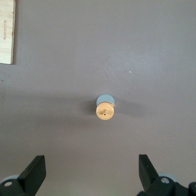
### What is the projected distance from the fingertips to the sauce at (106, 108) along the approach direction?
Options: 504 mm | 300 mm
300 mm

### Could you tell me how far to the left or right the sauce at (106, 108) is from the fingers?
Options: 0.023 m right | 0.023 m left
0.023 m right

